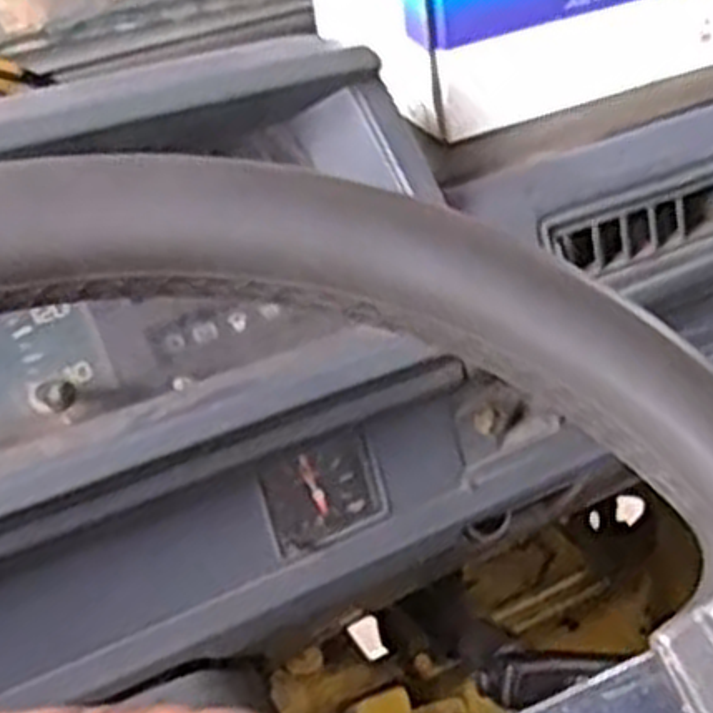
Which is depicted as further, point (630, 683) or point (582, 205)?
point (582, 205)

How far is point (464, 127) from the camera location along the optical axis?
551 mm

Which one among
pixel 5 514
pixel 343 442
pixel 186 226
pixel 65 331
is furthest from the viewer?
pixel 343 442

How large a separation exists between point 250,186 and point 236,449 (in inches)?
8.34

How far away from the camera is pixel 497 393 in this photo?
58.8 cm

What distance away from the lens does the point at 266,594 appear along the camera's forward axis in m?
0.53

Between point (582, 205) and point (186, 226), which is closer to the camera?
point (186, 226)

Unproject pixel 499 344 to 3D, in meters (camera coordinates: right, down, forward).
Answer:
(0.031, -0.003, 0.264)

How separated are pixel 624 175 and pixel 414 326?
280 millimetres

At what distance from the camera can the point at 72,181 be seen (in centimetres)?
25.1

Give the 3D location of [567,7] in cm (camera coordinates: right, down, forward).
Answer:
(9.5, -15.8, 55.0)

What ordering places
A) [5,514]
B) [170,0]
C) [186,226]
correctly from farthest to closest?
[170,0]
[5,514]
[186,226]

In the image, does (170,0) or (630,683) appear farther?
(170,0)

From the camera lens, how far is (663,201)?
52.7 cm

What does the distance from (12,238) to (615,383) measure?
12.5 centimetres

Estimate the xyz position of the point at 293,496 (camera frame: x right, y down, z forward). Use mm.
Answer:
(-27, 61, 545)

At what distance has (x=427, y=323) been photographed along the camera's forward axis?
0.27 m

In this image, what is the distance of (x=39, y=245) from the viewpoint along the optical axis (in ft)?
0.82

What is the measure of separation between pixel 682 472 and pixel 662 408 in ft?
0.05

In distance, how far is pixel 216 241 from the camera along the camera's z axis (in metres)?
0.26

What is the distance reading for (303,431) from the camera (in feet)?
1.54

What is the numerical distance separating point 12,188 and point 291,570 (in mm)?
316

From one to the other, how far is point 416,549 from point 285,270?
0.31 m
